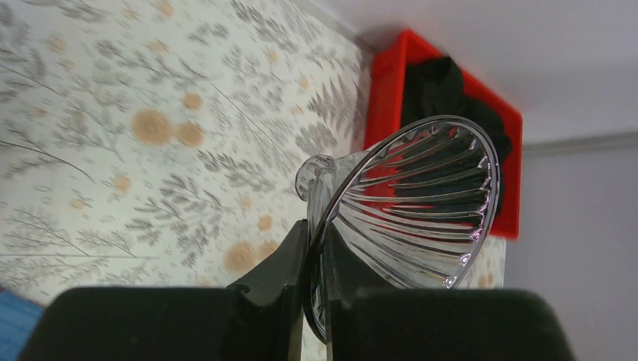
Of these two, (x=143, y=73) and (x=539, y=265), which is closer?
(x=143, y=73)

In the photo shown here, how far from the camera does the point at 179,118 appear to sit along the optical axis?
1.198 feet

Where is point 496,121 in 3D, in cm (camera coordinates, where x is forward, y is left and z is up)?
(69.5, -38.1, 13.5)

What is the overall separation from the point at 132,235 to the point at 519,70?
26.12 inches

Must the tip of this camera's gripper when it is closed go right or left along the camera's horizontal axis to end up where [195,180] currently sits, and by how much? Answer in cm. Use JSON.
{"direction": "left", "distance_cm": 14.2}

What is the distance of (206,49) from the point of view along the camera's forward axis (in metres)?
0.386

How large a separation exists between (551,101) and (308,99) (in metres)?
0.537

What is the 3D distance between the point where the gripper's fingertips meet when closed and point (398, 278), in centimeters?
6.0

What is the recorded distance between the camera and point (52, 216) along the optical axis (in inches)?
11.56

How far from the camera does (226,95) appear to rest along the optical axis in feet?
1.312

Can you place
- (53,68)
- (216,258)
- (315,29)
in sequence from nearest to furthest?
1. (53,68)
2. (216,258)
3. (315,29)

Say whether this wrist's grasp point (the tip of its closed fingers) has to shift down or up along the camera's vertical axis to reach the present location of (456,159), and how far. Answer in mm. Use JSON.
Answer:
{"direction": "up", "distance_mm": 31}

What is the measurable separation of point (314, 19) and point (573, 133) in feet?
2.342

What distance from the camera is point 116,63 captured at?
32.9cm

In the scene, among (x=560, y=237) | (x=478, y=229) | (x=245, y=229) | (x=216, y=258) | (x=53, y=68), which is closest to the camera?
(x=478, y=229)

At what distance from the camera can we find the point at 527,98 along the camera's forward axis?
2.214ft

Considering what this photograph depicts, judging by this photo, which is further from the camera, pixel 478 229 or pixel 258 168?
pixel 258 168

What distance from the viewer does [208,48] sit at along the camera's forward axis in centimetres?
38.8

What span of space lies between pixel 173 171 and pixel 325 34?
12.30 inches

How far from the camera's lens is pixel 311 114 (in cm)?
47.8

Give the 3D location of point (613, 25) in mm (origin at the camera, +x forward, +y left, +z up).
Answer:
(449, -409, 222)

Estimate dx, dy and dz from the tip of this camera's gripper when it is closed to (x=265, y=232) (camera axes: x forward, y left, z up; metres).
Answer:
(0.276, 0.070, -0.045)

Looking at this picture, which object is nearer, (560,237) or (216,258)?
(216,258)

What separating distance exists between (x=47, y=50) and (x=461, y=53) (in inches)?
22.58

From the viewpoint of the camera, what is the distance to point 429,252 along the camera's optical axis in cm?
17.8

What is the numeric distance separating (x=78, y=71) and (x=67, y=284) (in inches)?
7.99

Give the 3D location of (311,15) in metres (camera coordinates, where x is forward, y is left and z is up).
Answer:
(0.485, 0.014, 0.254)
